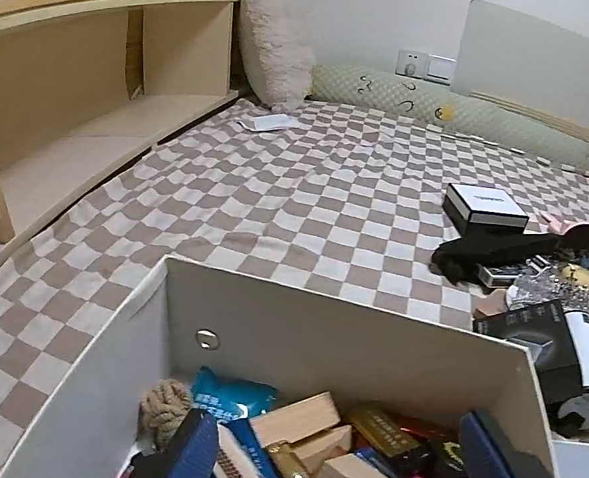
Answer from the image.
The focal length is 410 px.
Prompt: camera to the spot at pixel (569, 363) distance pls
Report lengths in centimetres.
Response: 27.5 cm.

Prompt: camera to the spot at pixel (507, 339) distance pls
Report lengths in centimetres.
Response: 34.0 cm.

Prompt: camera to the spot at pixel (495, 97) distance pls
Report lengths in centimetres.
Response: 110.4 cm.

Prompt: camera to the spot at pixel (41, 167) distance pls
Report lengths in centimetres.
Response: 59.9 cm.

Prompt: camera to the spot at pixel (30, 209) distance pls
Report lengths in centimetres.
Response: 47.8 cm.

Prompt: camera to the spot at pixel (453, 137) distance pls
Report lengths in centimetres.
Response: 100.7 cm.

